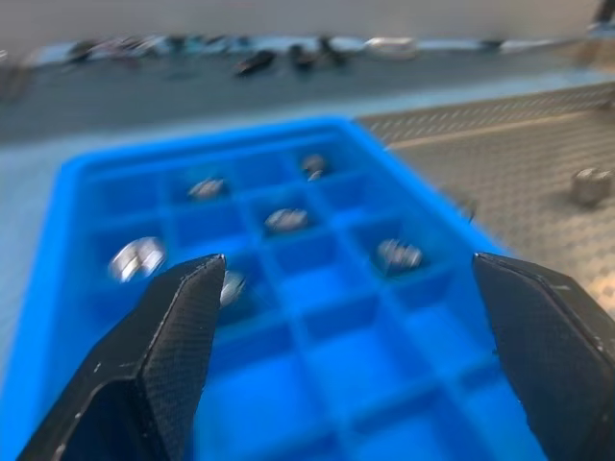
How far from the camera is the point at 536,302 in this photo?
0.075 m

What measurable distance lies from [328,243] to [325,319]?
0.056 m

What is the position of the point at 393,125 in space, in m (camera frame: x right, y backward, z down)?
(0.100, -0.421, -0.121)

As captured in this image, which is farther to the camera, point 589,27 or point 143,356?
point 589,27

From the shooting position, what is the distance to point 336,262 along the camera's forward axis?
0.802 feet

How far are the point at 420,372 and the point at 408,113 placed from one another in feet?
1.055

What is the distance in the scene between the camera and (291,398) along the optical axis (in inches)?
7.02

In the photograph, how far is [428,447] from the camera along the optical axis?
0.540ft

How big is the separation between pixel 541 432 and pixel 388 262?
157 mm

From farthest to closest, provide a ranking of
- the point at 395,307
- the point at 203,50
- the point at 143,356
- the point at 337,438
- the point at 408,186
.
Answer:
the point at 203,50 → the point at 408,186 → the point at 395,307 → the point at 337,438 → the point at 143,356

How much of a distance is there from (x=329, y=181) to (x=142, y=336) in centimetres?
23.1

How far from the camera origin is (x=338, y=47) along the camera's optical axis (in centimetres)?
74.0

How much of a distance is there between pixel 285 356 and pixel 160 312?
13.7cm

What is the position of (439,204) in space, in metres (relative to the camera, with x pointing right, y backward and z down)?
(0.082, -0.229, -0.018)

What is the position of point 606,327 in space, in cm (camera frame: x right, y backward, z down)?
(5.2, -6.3, 1.6)

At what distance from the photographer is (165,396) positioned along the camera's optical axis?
65 millimetres

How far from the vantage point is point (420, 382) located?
6.59 inches

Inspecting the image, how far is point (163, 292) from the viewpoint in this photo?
0.076m

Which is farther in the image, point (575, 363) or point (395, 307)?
point (395, 307)

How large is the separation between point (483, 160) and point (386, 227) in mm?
236

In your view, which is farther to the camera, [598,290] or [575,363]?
[598,290]

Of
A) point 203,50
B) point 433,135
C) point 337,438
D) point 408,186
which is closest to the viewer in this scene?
point 337,438

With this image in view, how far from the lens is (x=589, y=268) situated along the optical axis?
28.2cm
